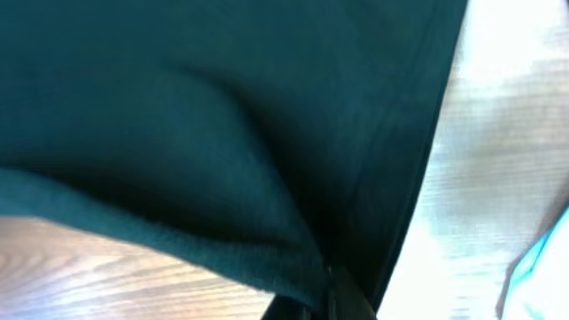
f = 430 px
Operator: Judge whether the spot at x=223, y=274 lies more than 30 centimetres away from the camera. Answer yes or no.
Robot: Yes
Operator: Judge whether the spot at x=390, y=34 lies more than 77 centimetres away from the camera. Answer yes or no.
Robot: No
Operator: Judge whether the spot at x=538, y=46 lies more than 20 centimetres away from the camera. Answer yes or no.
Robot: Yes
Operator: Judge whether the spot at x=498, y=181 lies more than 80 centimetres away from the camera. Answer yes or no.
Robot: No
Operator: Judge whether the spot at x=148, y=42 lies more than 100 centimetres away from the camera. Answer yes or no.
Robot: No
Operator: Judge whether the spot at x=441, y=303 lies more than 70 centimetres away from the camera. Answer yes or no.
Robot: No
